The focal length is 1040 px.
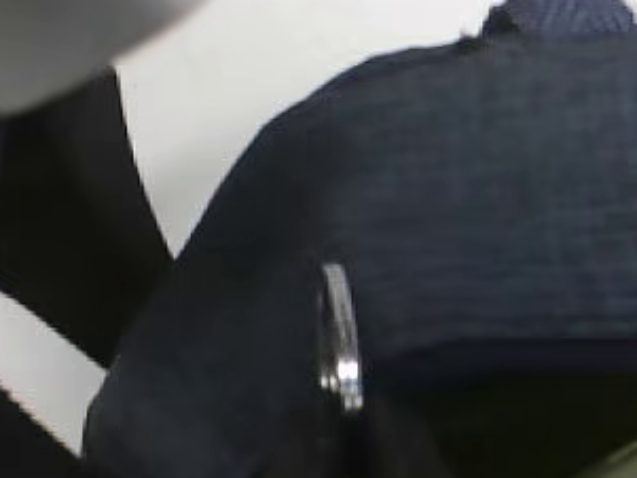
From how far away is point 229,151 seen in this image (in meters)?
0.378

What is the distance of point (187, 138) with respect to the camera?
37.7cm

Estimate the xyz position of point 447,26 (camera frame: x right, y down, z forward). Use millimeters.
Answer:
(54, -89, 435)

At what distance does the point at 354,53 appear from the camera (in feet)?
1.367

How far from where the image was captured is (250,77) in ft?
1.307

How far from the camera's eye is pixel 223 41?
0.406 meters

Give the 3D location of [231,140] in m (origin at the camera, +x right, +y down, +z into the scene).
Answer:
(-0.032, -0.036, 0.381)

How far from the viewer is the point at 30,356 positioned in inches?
12.57

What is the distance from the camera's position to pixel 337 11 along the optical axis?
0.427 metres

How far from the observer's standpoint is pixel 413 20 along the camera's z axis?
433 mm

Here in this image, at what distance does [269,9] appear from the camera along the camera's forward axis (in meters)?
0.420
